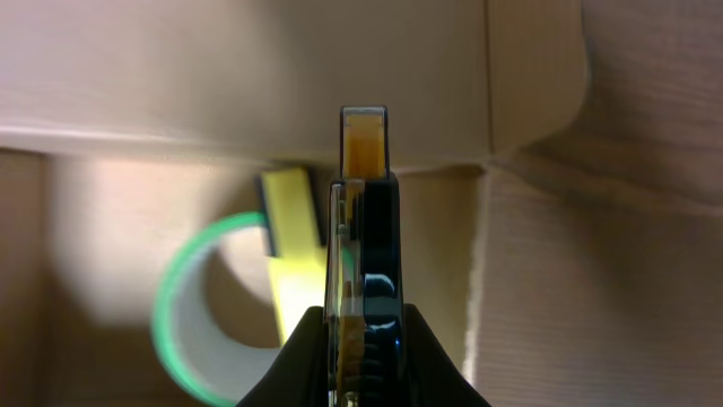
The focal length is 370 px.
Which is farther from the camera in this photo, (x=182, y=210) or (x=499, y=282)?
(x=499, y=282)

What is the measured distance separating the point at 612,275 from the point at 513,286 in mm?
74

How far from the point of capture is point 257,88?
0.203 meters

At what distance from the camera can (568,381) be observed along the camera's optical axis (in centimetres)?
24.7

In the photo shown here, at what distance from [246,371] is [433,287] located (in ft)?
0.381

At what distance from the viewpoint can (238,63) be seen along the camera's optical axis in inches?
7.89

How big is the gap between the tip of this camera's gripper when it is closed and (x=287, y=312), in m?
0.058

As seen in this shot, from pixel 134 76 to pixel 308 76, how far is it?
0.091 meters

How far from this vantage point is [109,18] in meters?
0.188

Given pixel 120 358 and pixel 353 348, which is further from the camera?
pixel 120 358

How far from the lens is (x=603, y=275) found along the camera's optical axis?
24.6cm

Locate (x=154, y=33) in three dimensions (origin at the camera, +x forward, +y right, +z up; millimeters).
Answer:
(192, -108, 89)

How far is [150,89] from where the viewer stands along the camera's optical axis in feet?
0.634

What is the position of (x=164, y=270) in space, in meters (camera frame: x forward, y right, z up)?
(0.199, -0.106, -0.038)

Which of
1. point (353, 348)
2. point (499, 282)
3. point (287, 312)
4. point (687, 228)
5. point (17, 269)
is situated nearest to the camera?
point (353, 348)

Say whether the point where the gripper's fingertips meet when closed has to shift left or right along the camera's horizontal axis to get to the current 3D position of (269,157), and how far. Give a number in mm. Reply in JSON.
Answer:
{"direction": "left", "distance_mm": 49}

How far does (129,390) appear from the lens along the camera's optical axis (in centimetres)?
19.9

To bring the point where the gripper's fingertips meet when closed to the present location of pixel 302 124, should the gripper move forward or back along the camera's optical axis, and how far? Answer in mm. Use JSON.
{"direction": "forward", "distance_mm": 113}

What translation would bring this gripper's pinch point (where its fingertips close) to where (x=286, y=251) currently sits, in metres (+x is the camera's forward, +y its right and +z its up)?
(0.049, -0.028, 0.015)

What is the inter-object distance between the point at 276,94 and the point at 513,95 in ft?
0.476

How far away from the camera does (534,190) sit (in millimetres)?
235

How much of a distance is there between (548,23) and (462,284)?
17.3 centimetres

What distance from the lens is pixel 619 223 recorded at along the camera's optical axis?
0.246 m

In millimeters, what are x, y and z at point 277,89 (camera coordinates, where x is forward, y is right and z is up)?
(205, -45, 63)

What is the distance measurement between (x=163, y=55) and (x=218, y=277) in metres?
0.123

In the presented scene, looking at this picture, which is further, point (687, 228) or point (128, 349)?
point (687, 228)

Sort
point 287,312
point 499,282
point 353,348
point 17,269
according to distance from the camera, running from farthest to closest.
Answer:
point 499,282, point 17,269, point 287,312, point 353,348
